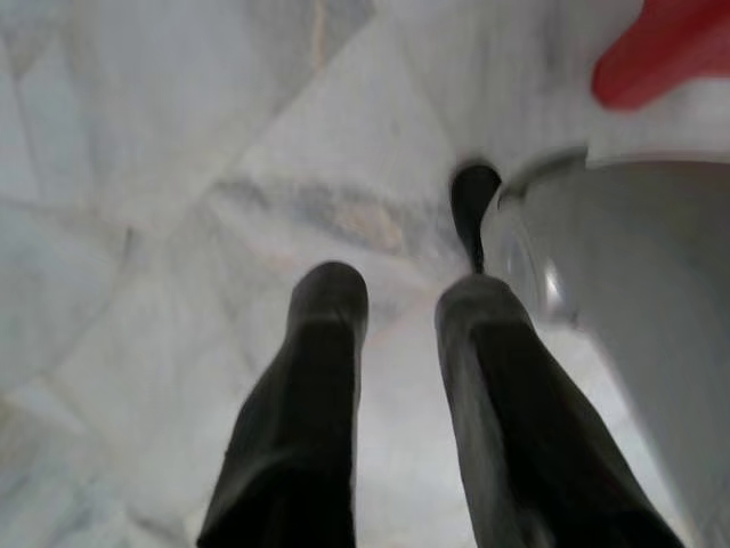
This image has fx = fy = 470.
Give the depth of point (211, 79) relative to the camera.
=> It's roughly 63.7 cm from the lens.
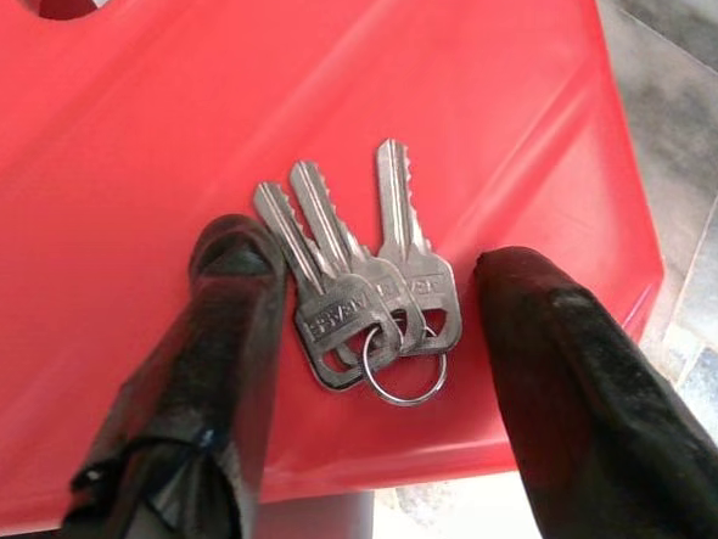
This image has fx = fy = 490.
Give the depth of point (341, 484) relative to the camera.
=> It's roughly 9.5 cm from the lens.
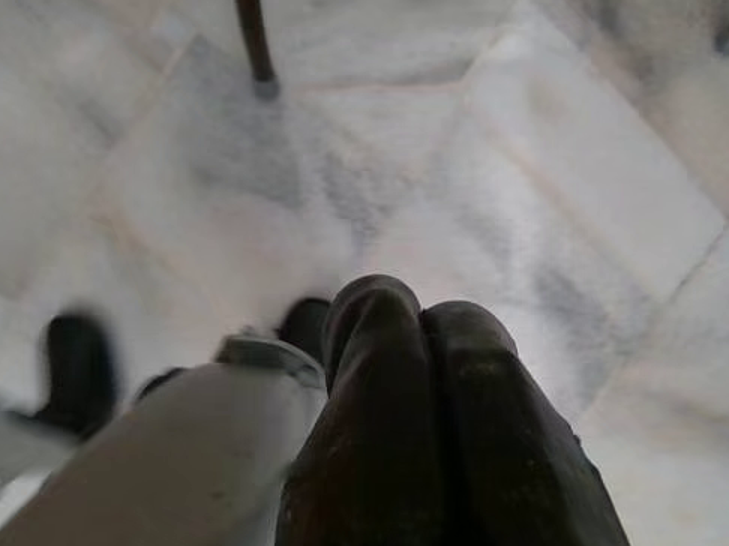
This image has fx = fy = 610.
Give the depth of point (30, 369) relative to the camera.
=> It's roughly 63.5 cm from the lens.
